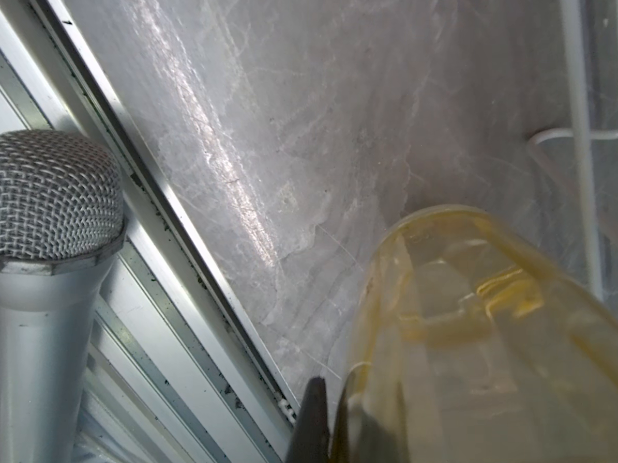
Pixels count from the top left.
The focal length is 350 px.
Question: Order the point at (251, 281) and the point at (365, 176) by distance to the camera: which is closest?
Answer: the point at (365, 176)

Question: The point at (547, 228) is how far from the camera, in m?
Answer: 0.171 m

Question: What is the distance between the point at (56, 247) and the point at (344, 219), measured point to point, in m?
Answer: 0.110 m

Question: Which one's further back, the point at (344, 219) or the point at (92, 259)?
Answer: the point at (344, 219)

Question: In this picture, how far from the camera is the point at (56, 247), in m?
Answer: 0.130 m

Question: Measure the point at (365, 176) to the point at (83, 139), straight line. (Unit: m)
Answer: 0.114 m

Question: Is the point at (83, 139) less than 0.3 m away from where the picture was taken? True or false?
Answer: true

